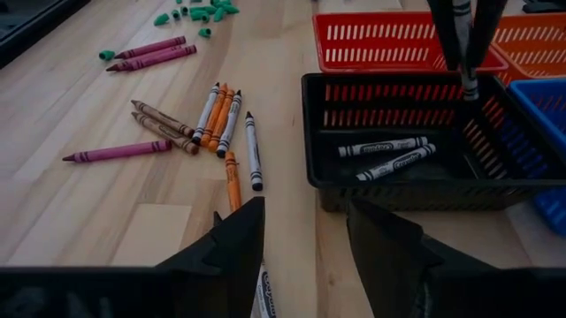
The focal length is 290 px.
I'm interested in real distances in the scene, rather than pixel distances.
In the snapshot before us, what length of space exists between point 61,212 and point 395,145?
10.64 inches

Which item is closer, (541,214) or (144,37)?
(541,214)

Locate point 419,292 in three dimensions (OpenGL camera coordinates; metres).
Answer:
(0.029, -0.028, -0.061)

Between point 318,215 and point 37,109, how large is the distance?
1.028 feet

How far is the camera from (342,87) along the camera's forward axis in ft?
0.778

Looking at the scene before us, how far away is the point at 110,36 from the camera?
0.404 metres

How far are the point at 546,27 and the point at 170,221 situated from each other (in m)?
0.410

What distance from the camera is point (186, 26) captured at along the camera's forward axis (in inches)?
16.53

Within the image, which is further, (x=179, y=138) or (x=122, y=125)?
(x=122, y=125)

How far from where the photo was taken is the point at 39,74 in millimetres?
344

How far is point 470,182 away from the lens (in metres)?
0.166

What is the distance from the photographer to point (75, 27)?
0.426m

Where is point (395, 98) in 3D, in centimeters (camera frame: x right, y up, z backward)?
(9.4, 5.4, -24.3)

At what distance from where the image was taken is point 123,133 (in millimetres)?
272

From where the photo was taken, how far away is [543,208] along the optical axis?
0.201 metres

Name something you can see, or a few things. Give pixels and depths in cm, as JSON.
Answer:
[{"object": "black basket", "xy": [400, 187], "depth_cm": 16.8}]

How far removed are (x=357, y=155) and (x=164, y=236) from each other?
6.46 inches

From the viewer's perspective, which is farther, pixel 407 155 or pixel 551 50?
pixel 551 50
